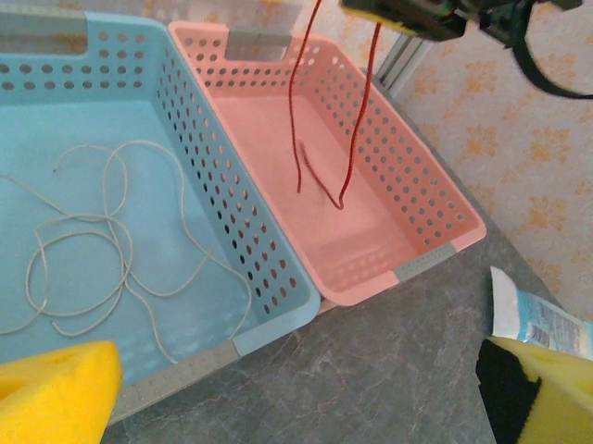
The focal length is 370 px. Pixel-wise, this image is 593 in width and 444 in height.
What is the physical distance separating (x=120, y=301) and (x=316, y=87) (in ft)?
1.149

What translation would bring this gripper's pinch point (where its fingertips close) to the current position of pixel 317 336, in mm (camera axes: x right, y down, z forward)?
(20, 61, 212)

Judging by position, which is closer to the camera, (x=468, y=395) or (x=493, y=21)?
(x=493, y=21)

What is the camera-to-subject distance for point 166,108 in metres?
0.349

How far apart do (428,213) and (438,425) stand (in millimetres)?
200

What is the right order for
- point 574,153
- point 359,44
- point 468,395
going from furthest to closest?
point 359,44 → point 574,153 → point 468,395

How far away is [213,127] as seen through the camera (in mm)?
286

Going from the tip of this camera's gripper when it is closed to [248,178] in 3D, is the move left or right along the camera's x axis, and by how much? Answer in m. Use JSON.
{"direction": "left", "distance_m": 0.032}

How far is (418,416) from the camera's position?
0.985 ft

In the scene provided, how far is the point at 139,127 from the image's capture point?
351 millimetres

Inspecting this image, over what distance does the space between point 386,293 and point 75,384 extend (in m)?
0.317

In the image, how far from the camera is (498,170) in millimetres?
552

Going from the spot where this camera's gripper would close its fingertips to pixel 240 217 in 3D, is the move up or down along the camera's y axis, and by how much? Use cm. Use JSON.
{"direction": "up", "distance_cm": 3.9}

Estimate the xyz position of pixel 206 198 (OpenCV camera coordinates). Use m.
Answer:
(-0.075, -0.021, 0.320)

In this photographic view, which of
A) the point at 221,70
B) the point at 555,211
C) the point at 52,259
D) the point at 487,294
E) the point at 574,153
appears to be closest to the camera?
the point at 52,259

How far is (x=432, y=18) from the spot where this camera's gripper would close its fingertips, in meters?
0.174

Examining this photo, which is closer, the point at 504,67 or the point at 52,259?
the point at 52,259

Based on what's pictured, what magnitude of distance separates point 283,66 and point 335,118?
8.9 cm

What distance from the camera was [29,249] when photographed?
25.3 centimetres

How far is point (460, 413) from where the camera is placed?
0.316 metres

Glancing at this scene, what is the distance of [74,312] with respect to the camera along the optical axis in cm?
24.2

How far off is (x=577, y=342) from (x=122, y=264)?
1.619 feet

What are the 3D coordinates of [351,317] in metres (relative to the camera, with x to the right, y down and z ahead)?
(0.054, 0.086, 0.329)

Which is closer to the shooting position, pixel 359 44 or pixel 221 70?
pixel 221 70

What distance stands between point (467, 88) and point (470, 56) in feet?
0.148

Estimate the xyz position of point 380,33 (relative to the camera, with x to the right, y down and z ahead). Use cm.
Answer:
(14.0, -30.1, 57.5)

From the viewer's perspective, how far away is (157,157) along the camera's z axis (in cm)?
34.0
